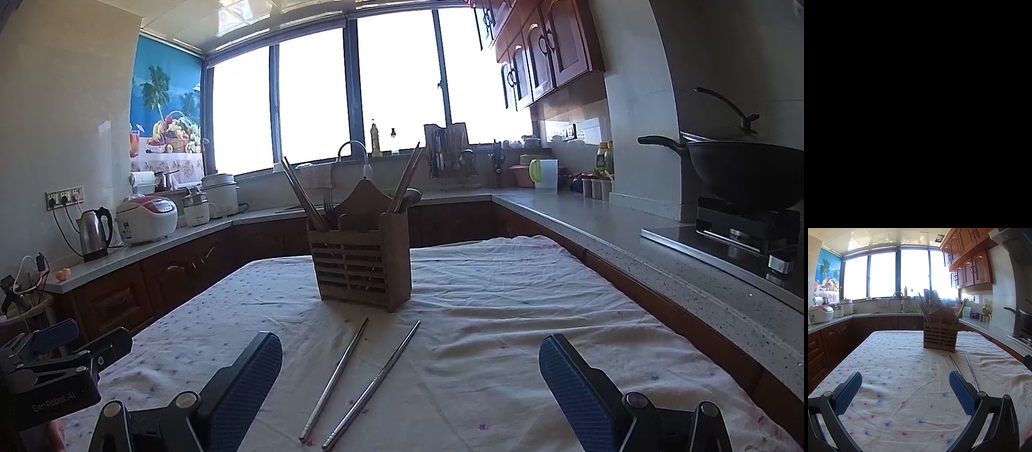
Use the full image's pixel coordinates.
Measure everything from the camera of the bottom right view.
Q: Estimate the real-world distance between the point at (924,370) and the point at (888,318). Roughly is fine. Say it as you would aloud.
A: One hundred twenty-six centimetres
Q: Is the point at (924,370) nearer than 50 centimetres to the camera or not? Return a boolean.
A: True
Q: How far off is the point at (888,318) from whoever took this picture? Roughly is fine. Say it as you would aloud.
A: One hundred forty-one centimetres
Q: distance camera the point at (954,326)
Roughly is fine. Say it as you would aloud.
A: Forty centimetres
